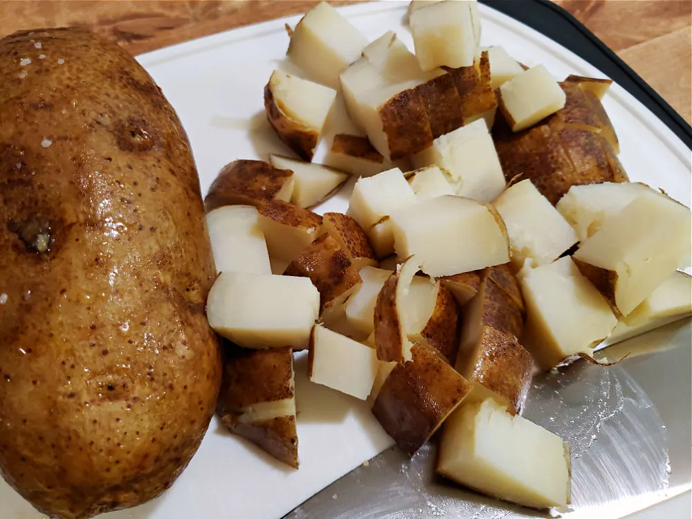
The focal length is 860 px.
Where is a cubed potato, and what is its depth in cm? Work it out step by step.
Location: (504, 457)
Opposite edges: (443, 429), (569, 484)
Size in the image = √((569 − 443)² + (484 − 429)²) = 137 px
True size ≈ 3.4 cm
Distance = focal length × true size / size in the image = 860 × 3.4 / 137 = 21.3 cm
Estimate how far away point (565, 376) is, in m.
0.239
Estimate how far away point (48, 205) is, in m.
0.185
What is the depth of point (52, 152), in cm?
18.8
